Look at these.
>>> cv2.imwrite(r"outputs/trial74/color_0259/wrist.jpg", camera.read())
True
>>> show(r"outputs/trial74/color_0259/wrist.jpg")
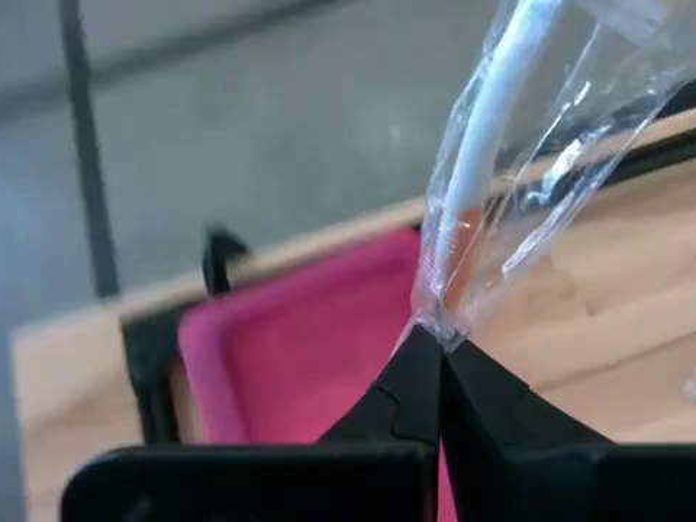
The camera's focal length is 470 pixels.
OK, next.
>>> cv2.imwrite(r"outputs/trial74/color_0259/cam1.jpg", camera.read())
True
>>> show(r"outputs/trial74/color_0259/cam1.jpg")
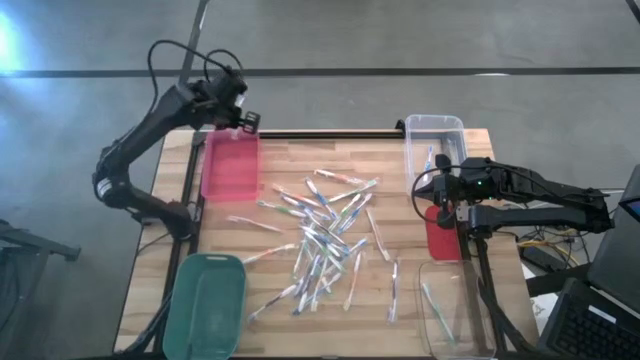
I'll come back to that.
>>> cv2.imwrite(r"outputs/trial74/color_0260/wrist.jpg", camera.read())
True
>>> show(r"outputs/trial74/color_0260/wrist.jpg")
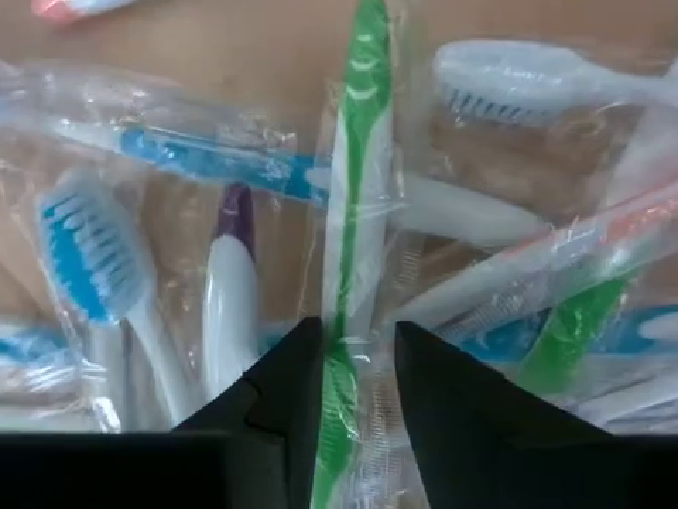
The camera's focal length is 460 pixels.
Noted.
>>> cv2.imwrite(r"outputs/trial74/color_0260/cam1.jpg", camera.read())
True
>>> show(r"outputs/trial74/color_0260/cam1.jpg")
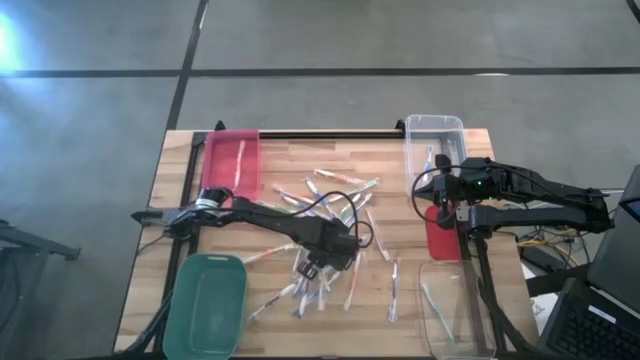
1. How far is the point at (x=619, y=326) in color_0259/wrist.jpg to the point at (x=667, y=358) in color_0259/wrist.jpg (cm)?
around 4 cm
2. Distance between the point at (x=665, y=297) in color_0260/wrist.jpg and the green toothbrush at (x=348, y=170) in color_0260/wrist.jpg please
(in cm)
around 8 cm
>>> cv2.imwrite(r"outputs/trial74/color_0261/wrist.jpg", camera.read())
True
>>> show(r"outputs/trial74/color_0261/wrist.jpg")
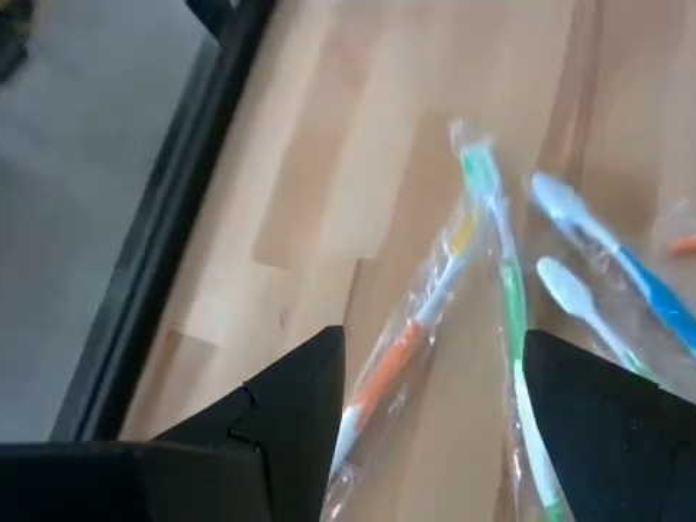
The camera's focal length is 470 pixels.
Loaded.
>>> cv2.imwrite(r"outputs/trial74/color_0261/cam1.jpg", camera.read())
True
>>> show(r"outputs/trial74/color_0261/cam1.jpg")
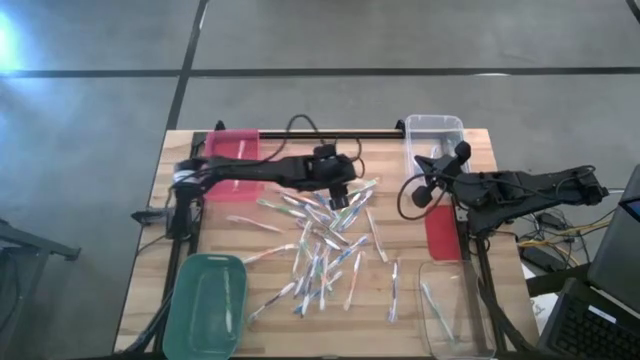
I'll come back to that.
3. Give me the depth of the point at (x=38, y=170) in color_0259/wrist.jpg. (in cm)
around 156 cm
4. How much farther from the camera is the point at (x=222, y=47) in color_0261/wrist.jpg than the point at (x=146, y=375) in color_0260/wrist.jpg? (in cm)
23 cm
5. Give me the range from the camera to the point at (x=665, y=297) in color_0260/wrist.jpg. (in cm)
around 11 cm
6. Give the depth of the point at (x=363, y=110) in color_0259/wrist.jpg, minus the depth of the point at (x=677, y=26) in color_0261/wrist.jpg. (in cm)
119 cm
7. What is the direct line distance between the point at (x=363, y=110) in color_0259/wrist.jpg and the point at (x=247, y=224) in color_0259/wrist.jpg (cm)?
around 48 cm
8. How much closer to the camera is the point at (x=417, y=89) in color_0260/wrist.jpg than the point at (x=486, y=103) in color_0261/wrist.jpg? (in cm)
16 cm
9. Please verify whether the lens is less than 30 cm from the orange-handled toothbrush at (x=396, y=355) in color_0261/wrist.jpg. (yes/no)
yes
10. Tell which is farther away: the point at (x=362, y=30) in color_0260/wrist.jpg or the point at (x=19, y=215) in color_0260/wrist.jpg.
the point at (x=19, y=215) in color_0260/wrist.jpg
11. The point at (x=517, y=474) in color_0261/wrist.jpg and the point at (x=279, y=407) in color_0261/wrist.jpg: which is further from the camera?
the point at (x=517, y=474) in color_0261/wrist.jpg
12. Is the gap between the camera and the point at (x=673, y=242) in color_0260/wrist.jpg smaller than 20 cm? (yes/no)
yes
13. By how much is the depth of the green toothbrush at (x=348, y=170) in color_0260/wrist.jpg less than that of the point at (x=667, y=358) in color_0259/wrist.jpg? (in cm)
24 cm
